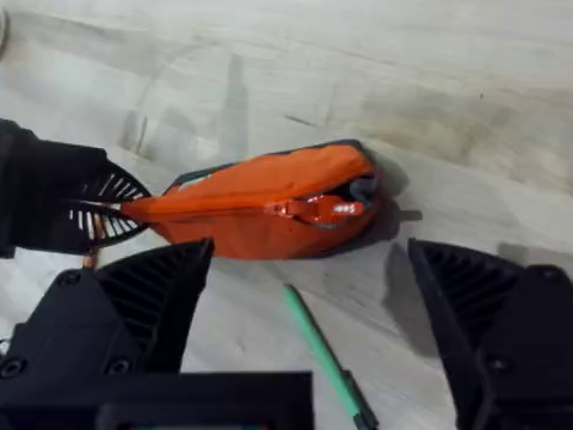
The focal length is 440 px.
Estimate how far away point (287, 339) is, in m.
0.375
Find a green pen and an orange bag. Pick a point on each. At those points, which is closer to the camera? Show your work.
Green pen: at (340, 376), depth ≈ 33.7 cm
Orange bag: at (282, 204), depth ≈ 28.5 cm
Compare the depths: 28.5 < 33.7
Closer: orange bag
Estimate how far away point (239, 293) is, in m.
0.409
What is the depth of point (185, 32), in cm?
48.5
